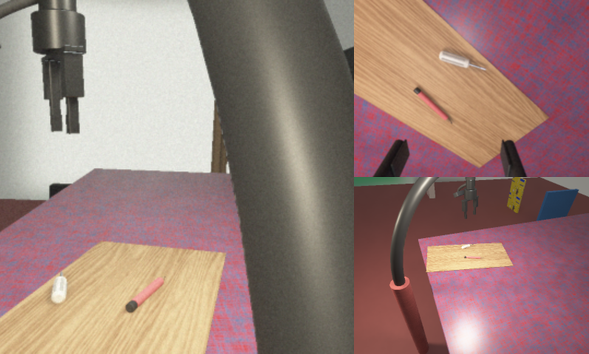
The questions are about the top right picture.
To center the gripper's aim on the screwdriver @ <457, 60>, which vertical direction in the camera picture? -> Up.
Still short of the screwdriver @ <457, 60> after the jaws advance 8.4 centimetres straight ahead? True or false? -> True.
